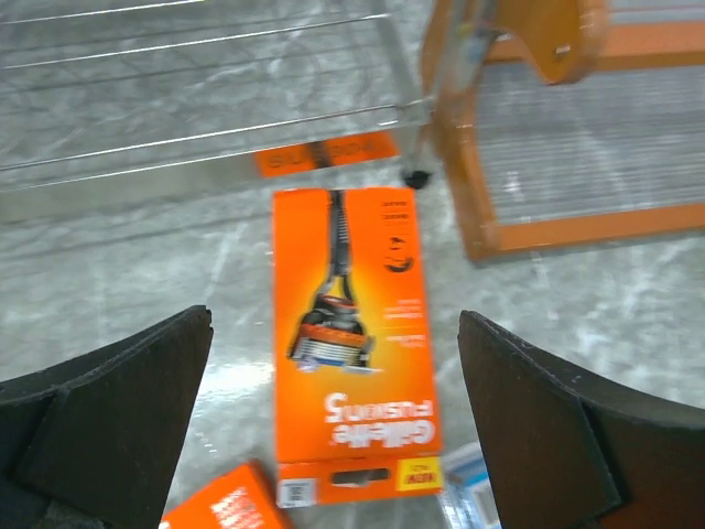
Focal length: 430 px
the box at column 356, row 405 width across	9.9 centimeters
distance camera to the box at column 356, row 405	26.3 centimeters
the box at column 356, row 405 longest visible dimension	19.9 centimeters
